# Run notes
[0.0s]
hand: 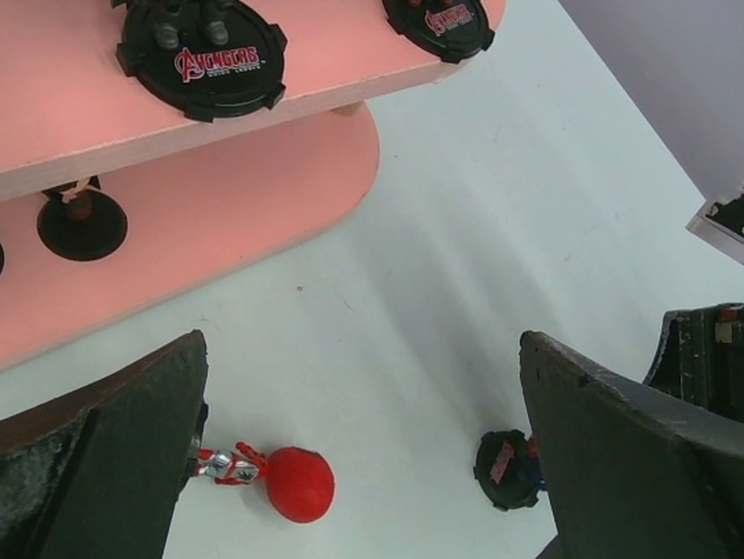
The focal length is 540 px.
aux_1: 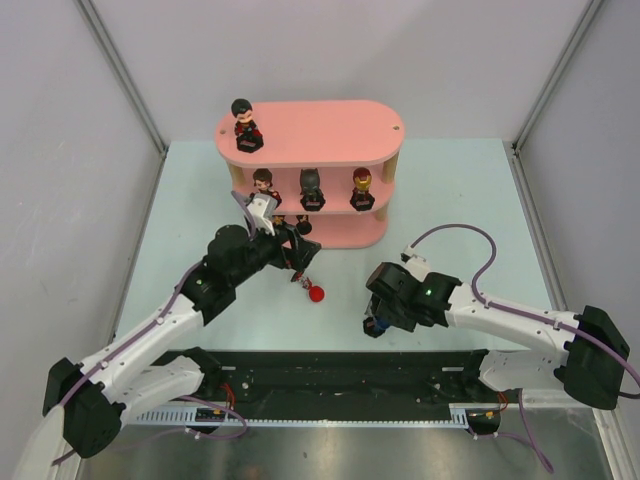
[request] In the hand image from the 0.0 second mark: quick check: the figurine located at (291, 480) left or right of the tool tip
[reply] The figurine located at (291, 480)? left.
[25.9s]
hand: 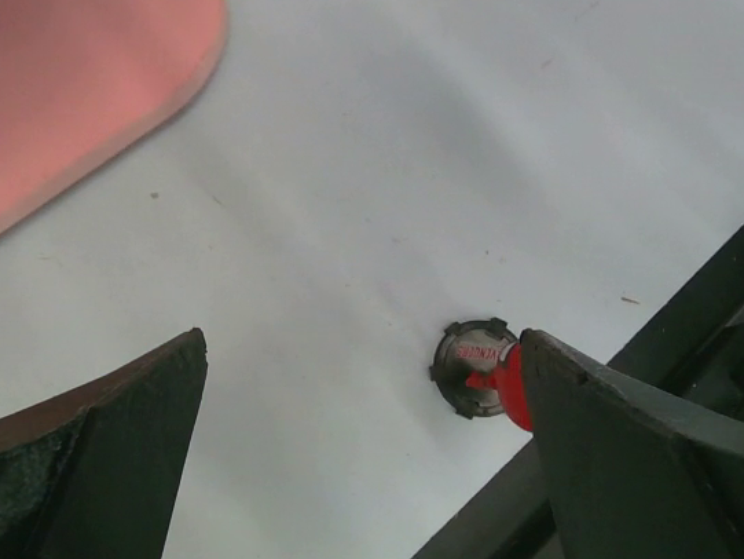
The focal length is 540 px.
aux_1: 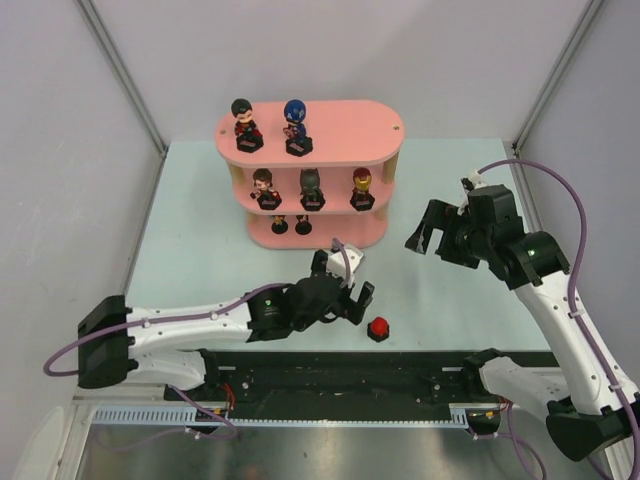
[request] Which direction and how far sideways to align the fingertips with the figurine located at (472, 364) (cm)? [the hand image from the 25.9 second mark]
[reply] 6.2 cm right, more or less.
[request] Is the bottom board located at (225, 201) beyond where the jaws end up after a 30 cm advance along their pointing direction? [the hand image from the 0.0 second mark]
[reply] No.
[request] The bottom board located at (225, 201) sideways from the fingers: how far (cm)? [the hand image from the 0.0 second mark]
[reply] Approximately 9.1 cm left.
